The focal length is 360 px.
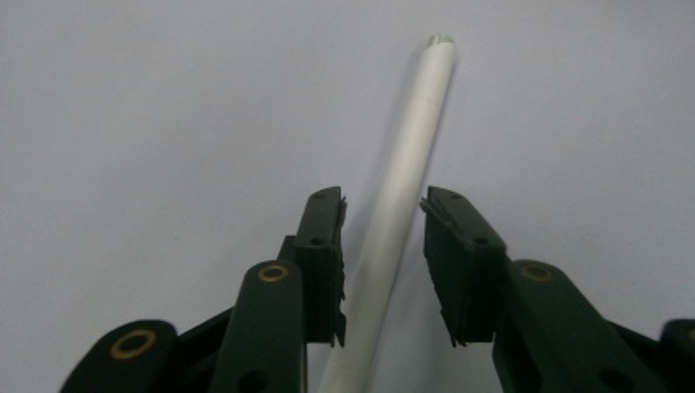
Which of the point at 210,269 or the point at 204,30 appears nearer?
the point at 210,269

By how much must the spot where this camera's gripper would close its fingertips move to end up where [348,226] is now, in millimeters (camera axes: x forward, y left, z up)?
(14, 10, -3)

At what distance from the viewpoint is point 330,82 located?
0.14 m

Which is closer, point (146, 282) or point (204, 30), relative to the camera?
point (146, 282)

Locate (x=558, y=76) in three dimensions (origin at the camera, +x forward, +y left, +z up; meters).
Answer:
(0.132, -0.078, 0.045)

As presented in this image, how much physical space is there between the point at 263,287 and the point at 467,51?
0.12m

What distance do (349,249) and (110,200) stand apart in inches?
3.96

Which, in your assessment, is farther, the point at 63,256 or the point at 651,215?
the point at 63,256

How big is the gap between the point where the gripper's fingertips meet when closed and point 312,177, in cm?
3.4

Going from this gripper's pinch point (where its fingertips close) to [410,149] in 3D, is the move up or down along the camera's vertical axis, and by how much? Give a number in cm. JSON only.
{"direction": "up", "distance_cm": 2.3}

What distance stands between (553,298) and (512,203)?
0.217 feet

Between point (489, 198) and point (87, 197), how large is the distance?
15.8cm

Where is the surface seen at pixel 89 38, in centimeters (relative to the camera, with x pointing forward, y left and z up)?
(17.0, 12.5, 7.6)

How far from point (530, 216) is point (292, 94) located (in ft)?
0.33

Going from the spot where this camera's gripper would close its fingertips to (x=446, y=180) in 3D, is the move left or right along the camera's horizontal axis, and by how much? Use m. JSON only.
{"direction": "right", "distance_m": 0.026}

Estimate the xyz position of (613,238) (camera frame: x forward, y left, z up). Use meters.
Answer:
(0.115, -0.086, -0.013)

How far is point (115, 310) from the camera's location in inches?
5.17

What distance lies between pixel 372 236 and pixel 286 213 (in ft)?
0.12

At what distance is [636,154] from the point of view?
121 millimetres

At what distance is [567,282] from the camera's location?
6.6 cm

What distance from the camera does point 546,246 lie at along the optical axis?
4.60 inches

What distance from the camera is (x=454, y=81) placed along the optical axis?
0.14 meters

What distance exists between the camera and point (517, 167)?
0.411 ft

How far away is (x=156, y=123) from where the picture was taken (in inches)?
5.94

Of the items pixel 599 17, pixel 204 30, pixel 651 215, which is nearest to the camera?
pixel 651 215

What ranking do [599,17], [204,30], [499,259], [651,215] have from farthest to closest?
1. [204,30]
2. [599,17]
3. [651,215]
4. [499,259]

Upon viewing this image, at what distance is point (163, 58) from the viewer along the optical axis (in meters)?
0.16
